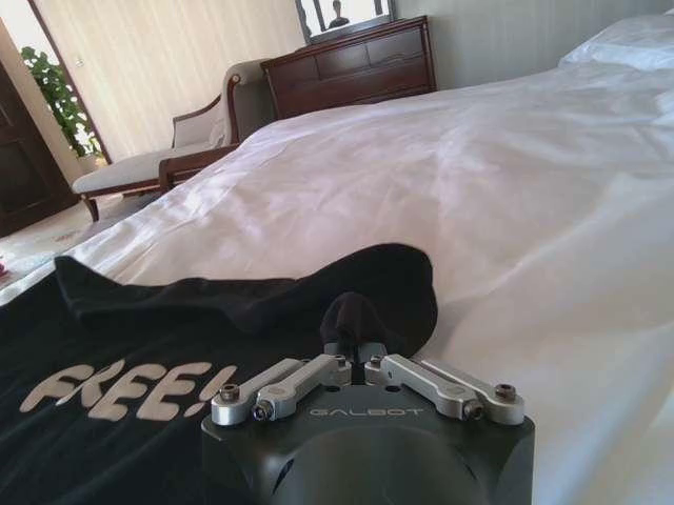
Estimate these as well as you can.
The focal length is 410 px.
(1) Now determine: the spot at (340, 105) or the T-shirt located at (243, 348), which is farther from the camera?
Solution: the spot at (340, 105)
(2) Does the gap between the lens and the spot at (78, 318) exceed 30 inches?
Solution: no
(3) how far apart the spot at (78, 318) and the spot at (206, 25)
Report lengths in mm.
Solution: 3608 millimetres
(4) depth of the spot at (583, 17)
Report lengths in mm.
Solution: 2698 millimetres
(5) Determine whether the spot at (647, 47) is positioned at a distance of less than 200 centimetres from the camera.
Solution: yes
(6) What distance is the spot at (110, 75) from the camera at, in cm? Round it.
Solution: 376 centimetres
